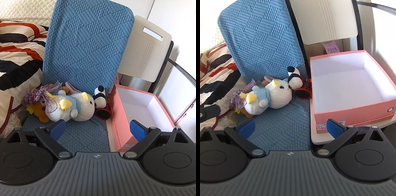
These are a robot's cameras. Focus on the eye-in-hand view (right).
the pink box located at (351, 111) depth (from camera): 26.2 centimetres
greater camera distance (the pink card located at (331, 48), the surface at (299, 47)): the pink card located at (331, 48)
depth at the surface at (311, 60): 50.2 centimetres
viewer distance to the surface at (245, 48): 42.9 centimetres
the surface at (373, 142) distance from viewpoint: 6.1 centimetres
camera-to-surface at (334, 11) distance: 38.9 centimetres
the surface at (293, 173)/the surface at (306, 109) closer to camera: the surface at (293, 173)
